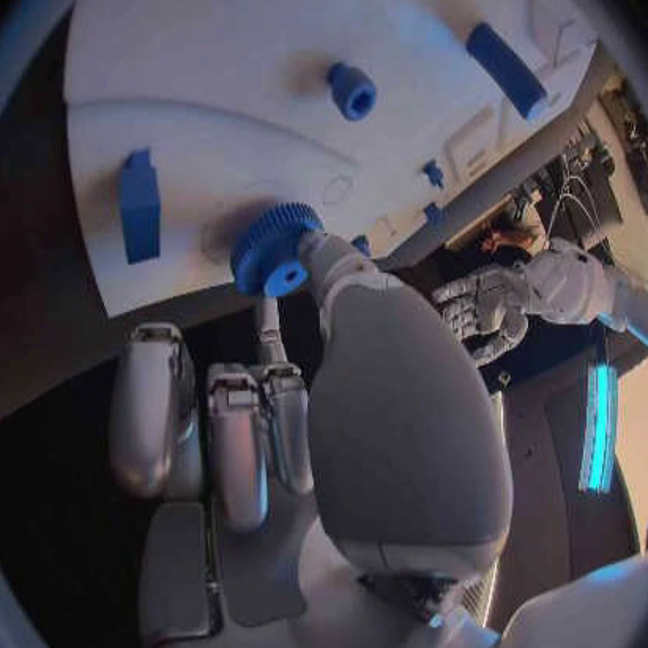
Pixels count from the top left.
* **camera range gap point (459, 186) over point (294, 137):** 15.9 centimeters
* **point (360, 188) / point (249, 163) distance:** 9.2 centimeters
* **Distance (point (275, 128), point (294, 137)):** 1.2 centimeters
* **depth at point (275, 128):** 7.4 centimeters
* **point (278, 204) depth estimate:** 11.8 centimeters
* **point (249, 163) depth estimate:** 8.3 centimeters
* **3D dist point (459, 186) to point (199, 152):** 31.4 centimeters
